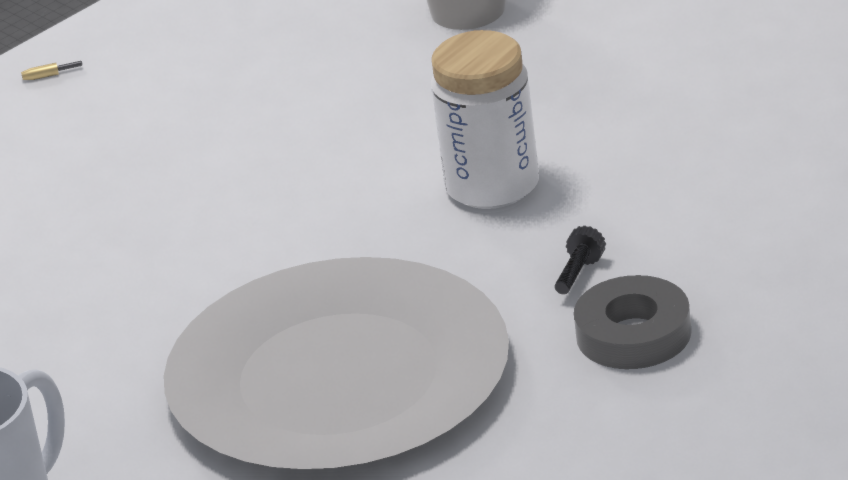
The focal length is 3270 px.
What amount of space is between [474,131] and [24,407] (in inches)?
15.62

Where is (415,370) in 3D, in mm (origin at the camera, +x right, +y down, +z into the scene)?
(-5, 80, 1995)

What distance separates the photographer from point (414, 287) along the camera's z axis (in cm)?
205.3

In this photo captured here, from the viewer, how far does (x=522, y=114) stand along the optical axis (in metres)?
2.10

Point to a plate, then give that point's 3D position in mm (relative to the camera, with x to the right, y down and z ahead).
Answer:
(336,363), at (-54, 76, 2010)

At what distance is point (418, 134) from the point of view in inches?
87.36

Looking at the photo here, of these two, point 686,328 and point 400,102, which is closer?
point 686,328

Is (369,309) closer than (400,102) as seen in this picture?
Yes

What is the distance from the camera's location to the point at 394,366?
6.565 feet

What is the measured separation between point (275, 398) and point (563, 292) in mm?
194

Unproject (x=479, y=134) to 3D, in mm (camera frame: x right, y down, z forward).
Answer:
(36, -68, 2096)

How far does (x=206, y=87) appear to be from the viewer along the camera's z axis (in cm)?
230.0

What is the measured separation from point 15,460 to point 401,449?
22.9cm

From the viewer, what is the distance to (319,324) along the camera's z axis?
2.05 metres

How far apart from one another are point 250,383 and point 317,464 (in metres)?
0.11

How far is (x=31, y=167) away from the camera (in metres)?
2.24

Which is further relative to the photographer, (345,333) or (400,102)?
(400,102)

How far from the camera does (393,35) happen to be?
2.33 m
